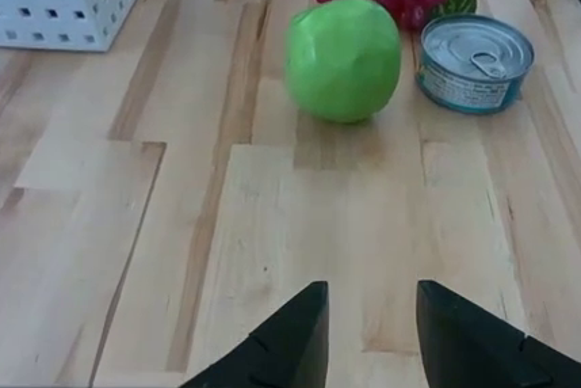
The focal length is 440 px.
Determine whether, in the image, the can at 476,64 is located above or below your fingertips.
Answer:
Above
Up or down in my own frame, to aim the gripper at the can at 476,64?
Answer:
Up
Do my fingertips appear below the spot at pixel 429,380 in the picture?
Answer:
No
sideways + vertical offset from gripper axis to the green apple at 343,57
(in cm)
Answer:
Left 0.6 cm / up 5.7 cm
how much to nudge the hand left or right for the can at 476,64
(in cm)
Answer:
Right 9.2 cm
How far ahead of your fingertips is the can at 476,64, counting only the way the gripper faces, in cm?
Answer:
Roughly 24.4 cm
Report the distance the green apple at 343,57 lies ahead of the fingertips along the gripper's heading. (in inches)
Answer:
Roughly 7.3 in
